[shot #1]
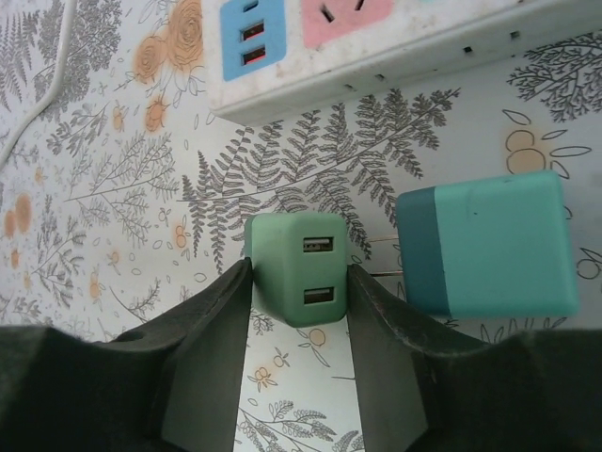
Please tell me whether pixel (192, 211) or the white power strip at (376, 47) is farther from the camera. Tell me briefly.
pixel (192, 211)
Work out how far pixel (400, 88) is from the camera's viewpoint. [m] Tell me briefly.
Roughly 0.145 metres from the viewpoint.
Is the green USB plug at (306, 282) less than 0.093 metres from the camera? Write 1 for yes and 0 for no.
0
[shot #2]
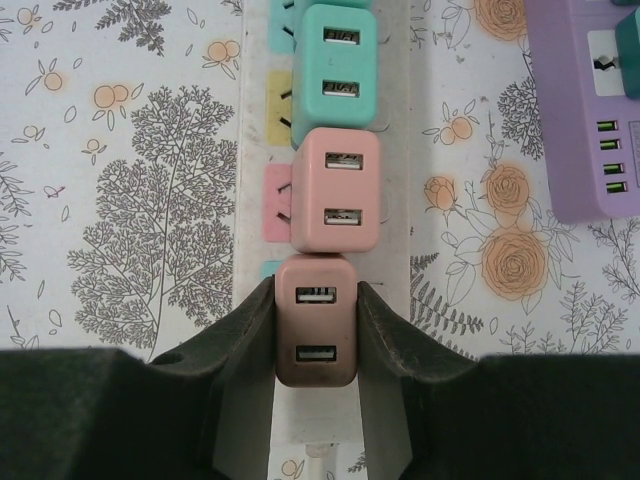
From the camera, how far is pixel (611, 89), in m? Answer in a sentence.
The depth is 0.196 metres.
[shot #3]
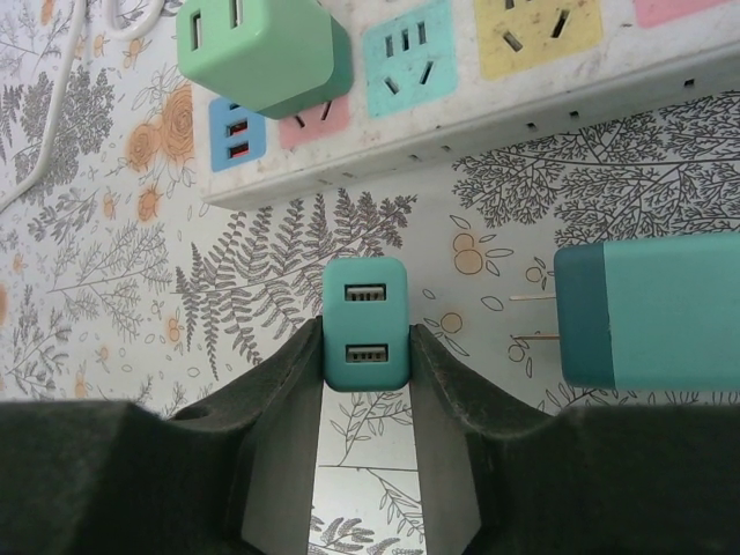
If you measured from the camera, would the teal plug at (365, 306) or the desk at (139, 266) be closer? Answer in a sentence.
That would be the teal plug.
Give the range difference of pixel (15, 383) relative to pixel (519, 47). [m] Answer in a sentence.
Depth difference is 0.244 metres.
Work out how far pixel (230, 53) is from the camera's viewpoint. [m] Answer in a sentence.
Its depth is about 0.136 metres.
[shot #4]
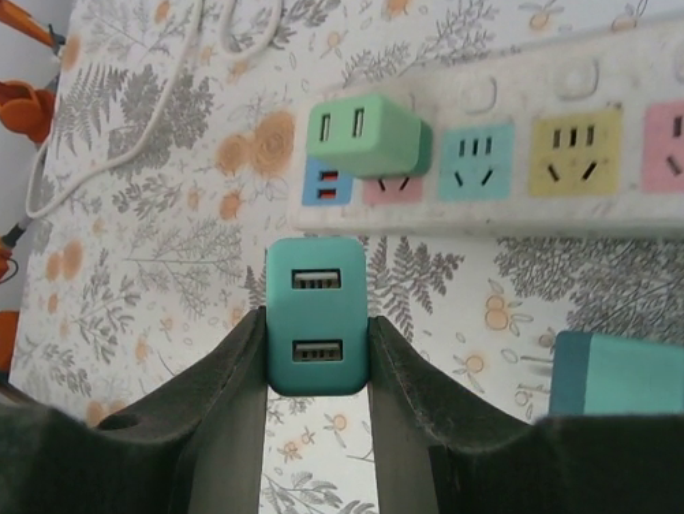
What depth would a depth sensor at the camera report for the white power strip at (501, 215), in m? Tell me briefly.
Around 0.231 metres.
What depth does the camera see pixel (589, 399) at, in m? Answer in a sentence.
The depth is 0.204 metres.
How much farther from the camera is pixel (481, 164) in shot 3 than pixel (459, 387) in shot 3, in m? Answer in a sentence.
It's 0.080 metres deeper.
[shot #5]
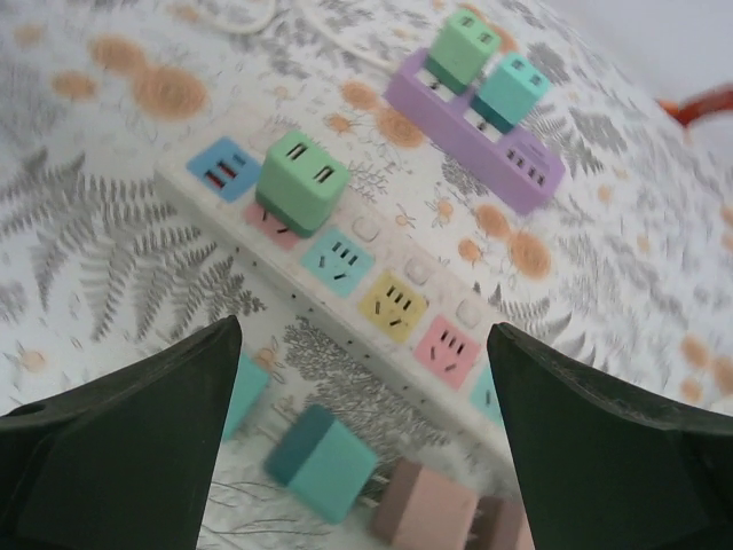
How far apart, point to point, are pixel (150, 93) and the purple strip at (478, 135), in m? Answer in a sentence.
I get 0.238 metres.
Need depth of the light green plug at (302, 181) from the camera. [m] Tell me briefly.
Roughly 0.224 metres.
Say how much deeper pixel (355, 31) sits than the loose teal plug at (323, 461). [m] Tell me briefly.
Around 0.171 metres deeper.
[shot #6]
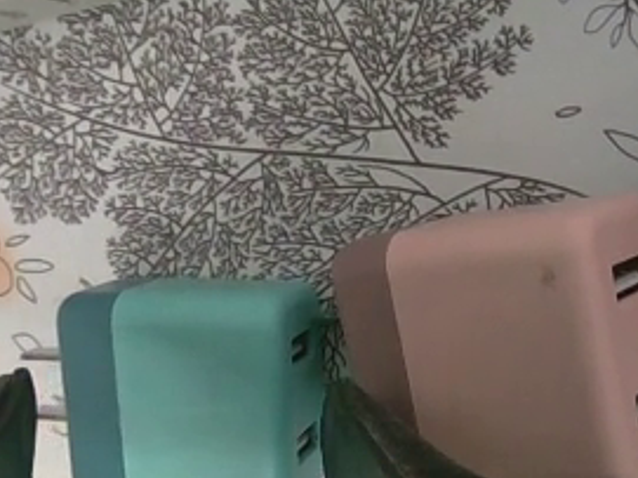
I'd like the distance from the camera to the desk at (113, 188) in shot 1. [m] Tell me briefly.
About 0.270 metres.
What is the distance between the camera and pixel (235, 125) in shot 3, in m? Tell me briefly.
Depth: 0.200 metres.
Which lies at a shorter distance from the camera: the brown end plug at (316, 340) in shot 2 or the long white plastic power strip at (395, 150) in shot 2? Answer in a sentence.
That's the brown end plug.
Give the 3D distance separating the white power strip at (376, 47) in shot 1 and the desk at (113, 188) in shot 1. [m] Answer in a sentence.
I'd say 0.224 metres.
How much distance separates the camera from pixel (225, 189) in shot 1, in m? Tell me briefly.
0.202 metres.
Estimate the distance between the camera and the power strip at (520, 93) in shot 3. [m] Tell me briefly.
About 0.134 metres from the camera.
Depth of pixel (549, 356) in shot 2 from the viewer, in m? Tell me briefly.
Estimated at 0.035 metres.
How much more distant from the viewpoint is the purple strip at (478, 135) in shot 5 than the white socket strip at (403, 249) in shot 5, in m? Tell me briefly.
About 0.068 metres.
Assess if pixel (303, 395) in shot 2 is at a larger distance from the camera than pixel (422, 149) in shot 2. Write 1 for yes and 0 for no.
0
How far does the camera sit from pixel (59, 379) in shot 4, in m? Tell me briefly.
Depth: 0.513 metres.
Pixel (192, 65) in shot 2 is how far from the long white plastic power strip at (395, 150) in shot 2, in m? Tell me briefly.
Just about 0.112 metres.
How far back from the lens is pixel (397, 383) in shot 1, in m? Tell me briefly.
About 0.068 metres.
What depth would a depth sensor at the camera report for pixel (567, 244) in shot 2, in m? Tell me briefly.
0.222 metres from the camera.
